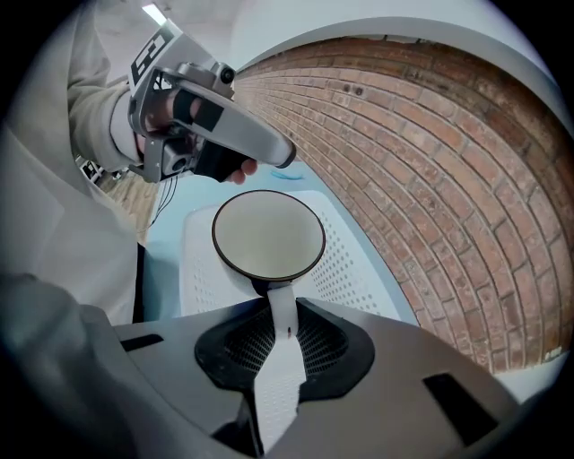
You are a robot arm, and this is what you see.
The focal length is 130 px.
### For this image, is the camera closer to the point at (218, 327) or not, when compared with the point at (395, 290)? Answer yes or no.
Yes.

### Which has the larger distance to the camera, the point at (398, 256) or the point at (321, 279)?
The point at (398, 256).

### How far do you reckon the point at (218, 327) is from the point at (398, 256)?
545 millimeters.

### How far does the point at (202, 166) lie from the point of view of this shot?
131 millimeters.

